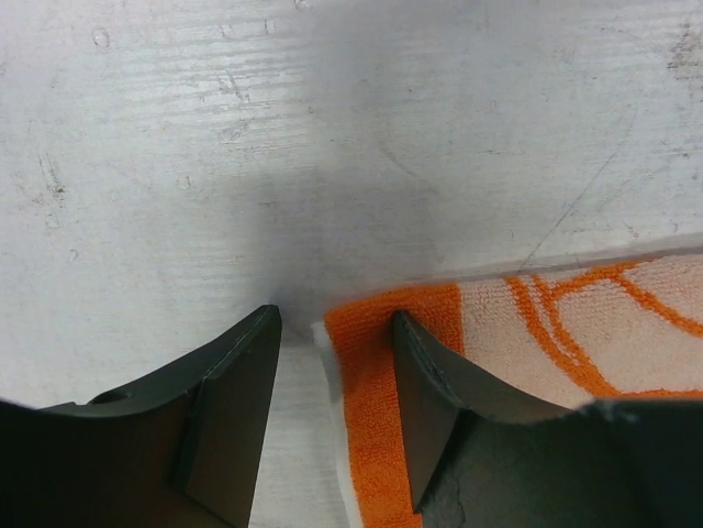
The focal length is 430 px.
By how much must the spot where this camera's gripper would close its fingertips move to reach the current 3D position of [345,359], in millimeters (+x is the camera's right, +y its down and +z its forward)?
(4, 15, 6)

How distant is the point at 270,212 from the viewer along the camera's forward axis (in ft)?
0.456

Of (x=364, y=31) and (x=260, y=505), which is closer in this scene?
(x=364, y=31)

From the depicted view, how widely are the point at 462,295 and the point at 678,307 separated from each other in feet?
0.259

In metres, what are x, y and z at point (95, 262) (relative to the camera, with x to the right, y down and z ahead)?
(-0.086, -0.002, 0.144)

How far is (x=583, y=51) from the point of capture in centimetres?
12.2

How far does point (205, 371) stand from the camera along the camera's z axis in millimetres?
89

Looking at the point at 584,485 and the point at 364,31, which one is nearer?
the point at 584,485

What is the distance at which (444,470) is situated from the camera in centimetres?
7.0

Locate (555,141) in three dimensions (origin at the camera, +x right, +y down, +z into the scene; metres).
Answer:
(0.063, -0.039, 0.132)

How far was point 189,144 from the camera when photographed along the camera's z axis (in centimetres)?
13.0

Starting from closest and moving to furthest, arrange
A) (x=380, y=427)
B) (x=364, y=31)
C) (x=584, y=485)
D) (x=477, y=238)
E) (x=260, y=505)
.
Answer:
1. (x=584, y=485)
2. (x=364, y=31)
3. (x=477, y=238)
4. (x=380, y=427)
5. (x=260, y=505)

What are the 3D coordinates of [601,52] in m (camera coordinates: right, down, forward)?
(0.072, -0.062, 0.122)

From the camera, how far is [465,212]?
14.0cm

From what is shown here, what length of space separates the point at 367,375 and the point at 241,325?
57 millimetres

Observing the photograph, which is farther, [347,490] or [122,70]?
[347,490]

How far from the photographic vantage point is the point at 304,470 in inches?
7.19

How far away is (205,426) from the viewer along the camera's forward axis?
79mm

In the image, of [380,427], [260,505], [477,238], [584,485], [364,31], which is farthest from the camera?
[260,505]

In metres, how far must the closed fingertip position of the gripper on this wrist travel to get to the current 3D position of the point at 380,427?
0.051

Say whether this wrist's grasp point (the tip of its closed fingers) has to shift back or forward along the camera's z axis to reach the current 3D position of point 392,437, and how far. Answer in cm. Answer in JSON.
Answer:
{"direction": "forward", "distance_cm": 2.1}

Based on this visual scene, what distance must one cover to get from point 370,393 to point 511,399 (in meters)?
0.094

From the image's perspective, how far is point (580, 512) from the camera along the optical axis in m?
0.035

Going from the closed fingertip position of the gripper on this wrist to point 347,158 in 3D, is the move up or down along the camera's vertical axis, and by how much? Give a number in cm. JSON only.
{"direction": "up", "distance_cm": 5.1}

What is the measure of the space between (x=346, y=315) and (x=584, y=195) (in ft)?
0.287

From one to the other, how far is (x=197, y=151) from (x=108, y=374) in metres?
0.093

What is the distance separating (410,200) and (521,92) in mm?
45
